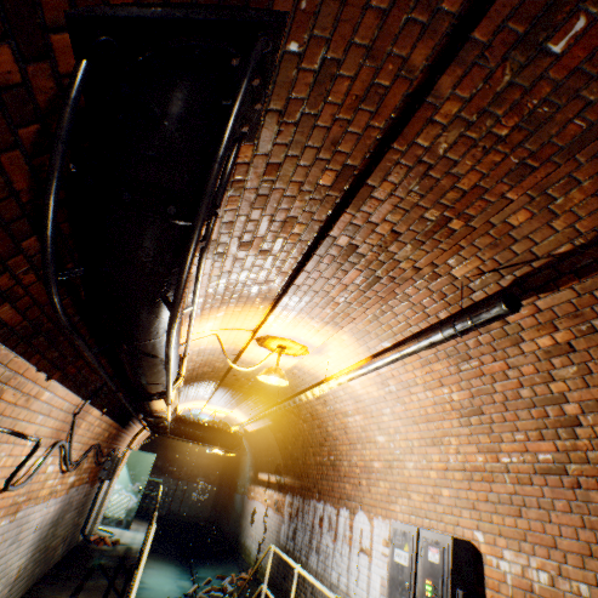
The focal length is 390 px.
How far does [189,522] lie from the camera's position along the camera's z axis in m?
18.4

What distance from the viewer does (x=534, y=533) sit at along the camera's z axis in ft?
11.1

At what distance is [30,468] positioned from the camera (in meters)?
4.13

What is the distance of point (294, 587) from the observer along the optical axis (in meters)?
4.72

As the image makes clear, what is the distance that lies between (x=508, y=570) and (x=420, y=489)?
148 cm

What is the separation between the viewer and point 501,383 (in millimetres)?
3464

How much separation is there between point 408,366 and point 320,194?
2.64m

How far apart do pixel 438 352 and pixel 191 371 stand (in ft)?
17.0

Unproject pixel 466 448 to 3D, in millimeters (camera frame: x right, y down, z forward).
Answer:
(1808, 1595, 4143)

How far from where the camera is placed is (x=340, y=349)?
525cm

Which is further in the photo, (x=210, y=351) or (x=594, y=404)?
(x=210, y=351)

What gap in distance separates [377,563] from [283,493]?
5.62 m

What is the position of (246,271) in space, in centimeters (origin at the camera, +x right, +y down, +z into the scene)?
(-48, -27, 365)

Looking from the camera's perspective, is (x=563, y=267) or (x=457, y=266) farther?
(x=457, y=266)

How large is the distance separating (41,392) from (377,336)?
3.26 meters

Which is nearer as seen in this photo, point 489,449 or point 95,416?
point 489,449

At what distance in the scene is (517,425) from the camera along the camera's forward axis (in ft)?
11.4

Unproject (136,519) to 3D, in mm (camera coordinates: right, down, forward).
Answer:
(-5624, 7671, 14063)

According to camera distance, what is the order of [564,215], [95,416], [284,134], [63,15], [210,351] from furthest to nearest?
[210,351], [95,416], [564,215], [284,134], [63,15]

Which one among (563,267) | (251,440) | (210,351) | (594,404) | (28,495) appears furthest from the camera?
(251,440)

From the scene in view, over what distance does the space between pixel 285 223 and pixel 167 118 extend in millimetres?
1589

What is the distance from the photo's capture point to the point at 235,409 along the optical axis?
12545 mm

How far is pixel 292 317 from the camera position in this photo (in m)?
4.45
